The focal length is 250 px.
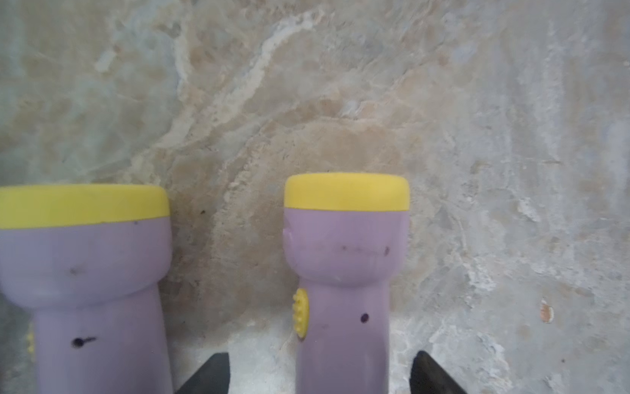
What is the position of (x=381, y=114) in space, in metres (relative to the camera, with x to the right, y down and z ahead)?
(0.031, -0.035, 0.120)

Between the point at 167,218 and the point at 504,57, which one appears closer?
the point at 167,218

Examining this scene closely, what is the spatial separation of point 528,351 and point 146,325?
174mm

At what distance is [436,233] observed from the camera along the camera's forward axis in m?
0.120

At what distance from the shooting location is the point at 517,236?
12.3 centimetres

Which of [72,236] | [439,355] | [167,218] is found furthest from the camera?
[439,355]

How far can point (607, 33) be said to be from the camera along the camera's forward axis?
131mm

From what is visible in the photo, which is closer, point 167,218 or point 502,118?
point 167,218

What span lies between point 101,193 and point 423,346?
0.140 m

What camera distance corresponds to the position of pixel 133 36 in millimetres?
113

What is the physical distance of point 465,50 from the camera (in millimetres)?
125

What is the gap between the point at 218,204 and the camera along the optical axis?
0.370 ft

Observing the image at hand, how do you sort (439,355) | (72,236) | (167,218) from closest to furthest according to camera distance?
(72,236) → (167,218) → (439,355)

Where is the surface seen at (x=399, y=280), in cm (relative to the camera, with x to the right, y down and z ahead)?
(4.0, 3.7, 11.8)

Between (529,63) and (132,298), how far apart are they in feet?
0.637

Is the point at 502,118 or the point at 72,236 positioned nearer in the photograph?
the point at 72,236

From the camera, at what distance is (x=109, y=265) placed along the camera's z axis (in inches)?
2.95

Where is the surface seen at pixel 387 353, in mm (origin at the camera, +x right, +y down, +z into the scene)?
(26, 52, 86)

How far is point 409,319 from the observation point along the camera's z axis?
11.7 cm

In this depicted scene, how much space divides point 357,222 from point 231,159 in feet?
0.217

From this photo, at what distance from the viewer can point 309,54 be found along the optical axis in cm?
11.9

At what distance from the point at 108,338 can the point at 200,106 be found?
0.284 feet

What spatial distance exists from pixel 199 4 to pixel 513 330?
20.4 cm
